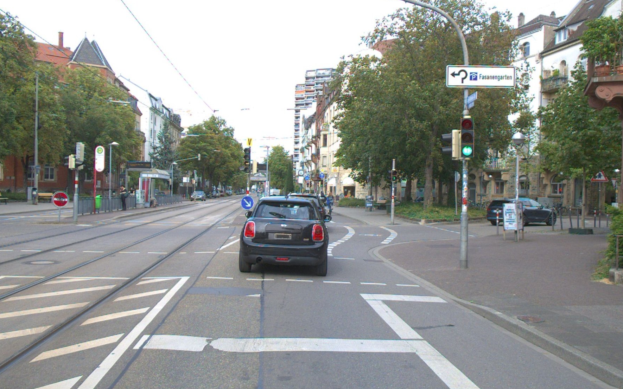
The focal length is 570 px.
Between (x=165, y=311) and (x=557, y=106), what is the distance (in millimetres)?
20680

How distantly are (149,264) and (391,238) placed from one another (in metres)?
10.8

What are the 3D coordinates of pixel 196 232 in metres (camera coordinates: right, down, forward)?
(-4.17, 1.33, 20.62)

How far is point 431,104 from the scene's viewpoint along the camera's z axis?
112ft

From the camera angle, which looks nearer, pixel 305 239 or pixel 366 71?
pixel 305 239

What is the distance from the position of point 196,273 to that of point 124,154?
63.5 m

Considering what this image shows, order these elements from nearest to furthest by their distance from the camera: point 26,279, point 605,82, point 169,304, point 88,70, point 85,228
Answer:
point 169,304 < point 26,279 < point 605,82 < point 85,228 < point 88,70

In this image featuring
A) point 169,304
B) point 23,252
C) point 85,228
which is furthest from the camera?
point 85,228

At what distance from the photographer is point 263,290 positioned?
9035 millimetres

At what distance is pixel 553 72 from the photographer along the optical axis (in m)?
55.1

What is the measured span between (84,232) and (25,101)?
3594cm

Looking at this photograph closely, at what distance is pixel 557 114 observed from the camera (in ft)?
76.5

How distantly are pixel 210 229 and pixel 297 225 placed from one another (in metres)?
13.0

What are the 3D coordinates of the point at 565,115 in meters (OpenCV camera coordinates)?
(10.36, -3.06, 23.13)

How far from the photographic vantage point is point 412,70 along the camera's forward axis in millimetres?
33957

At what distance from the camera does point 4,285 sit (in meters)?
8.85

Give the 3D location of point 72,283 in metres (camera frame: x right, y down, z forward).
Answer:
(-3.92, 1.38, 9.31)

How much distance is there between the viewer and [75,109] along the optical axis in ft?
198

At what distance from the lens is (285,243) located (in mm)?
10155

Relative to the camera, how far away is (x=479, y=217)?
3516cm

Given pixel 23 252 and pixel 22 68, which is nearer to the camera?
pixel 23 252

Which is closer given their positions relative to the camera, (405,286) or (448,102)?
(405,286)

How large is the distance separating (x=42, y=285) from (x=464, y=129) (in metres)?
29.7
